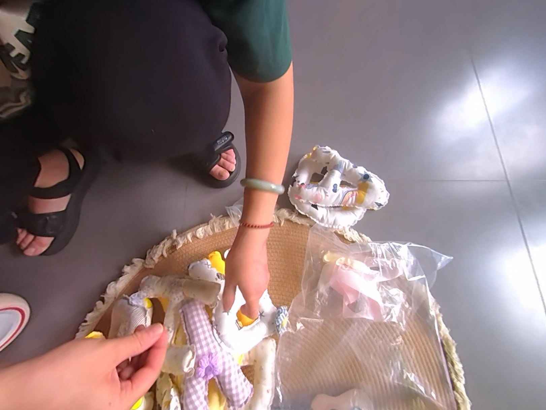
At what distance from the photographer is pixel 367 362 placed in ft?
1.525

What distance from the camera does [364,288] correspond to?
471mm

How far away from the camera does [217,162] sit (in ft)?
1.808

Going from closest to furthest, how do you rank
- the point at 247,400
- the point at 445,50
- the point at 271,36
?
the point at 271,36, the point at 247,400, the point at 445,50

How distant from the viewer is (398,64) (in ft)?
3.118

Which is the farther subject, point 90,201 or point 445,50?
point 445,50

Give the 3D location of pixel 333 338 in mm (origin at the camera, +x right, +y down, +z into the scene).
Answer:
(125, 278, 481)

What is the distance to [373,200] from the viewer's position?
0.503 meters

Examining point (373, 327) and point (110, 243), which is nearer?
point (373, 327)

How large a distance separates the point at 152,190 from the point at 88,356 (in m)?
0.430

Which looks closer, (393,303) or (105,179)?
(393,303)

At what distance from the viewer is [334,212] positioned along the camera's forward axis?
0.525 m

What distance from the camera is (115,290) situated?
19.68 inches

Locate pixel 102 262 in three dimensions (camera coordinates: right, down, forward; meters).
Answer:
(-0.389, 0.132, 0.530)

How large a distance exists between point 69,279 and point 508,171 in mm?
1120

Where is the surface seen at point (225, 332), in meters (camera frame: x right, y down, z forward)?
(-0.087, 0.230, 0.419)

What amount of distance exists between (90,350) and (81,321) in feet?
1.232

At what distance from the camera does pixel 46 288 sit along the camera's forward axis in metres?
0.528

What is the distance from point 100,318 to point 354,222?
0.585 meters

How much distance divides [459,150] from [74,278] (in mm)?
1018

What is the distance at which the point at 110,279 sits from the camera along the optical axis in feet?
1.688

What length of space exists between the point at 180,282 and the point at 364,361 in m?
0.400

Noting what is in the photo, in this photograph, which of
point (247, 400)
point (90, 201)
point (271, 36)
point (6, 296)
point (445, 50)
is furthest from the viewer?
point (445, 50)
